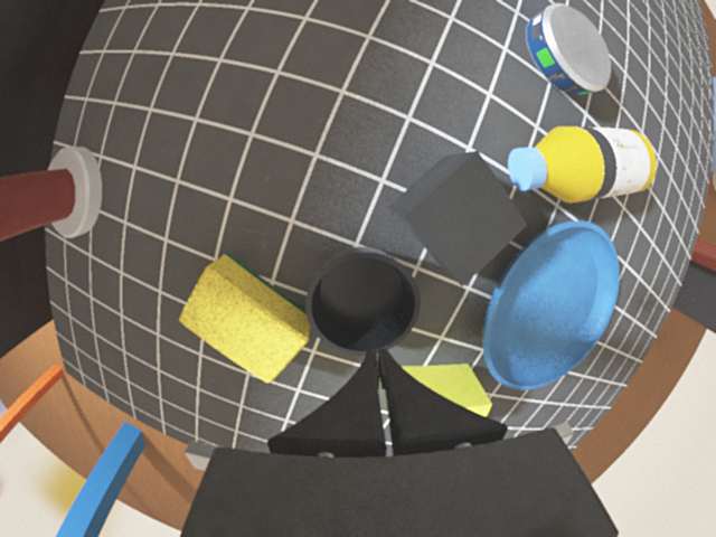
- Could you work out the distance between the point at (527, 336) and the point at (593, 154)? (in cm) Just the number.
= 17.9
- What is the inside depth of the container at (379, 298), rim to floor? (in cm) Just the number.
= 2.8
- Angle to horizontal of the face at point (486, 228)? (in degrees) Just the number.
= 0
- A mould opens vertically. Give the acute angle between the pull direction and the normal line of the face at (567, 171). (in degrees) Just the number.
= 31
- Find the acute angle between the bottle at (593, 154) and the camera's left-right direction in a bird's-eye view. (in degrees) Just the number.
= 12
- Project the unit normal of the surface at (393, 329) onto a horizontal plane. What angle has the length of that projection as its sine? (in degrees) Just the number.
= 82
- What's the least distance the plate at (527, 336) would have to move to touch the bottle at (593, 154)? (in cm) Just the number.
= 1.8
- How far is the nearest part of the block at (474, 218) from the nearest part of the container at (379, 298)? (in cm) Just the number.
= 1.9
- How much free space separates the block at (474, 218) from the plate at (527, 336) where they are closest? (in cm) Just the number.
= 3.5
